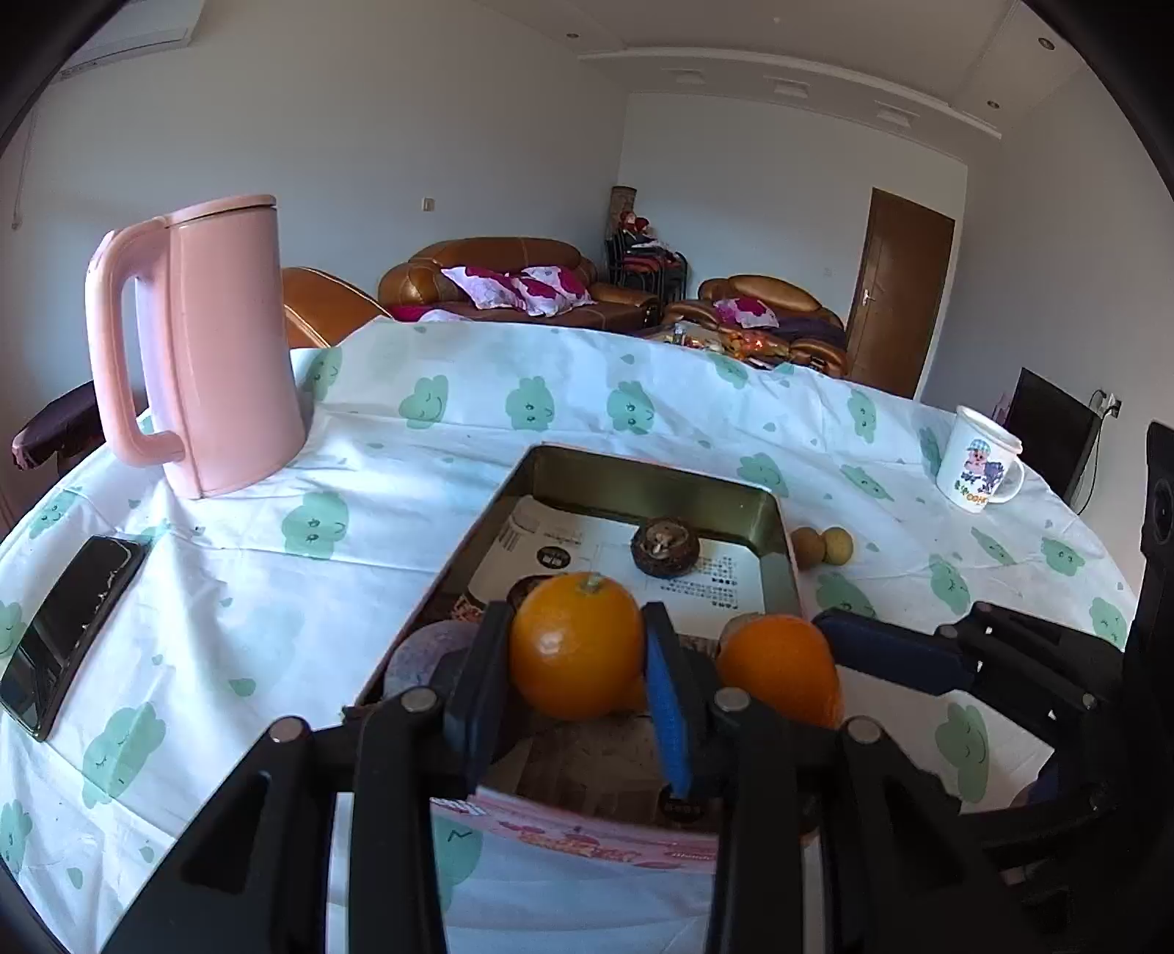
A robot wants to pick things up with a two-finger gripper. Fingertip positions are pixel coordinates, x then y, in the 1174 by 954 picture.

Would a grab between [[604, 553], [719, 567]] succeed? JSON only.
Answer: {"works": true}

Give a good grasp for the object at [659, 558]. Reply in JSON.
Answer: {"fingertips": [[611, 554], [710, 556]]}

